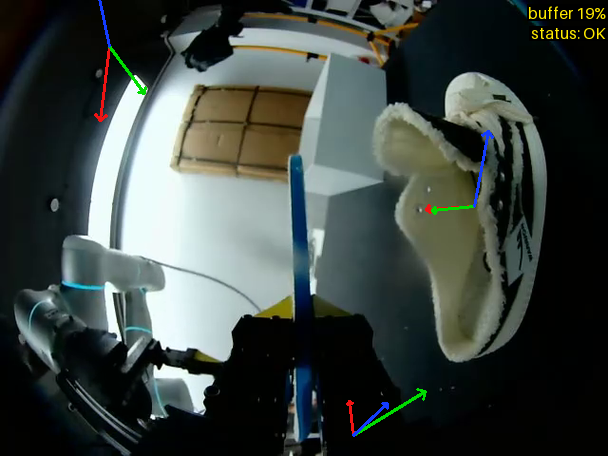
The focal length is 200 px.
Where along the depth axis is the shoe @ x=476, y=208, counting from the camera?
About 5.2 inches
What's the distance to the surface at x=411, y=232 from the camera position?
About 5.4 inches
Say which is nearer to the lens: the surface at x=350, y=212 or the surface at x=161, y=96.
The surface at x=350, y=212
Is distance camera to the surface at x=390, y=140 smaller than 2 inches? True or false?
False
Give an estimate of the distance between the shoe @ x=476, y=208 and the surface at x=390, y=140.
About 4.3 inches
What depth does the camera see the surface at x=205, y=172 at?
About 55.6 inches
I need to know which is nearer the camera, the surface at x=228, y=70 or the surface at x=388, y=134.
The surface at x=388, y=134
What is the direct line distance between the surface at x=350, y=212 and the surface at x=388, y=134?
About 16.3 inches
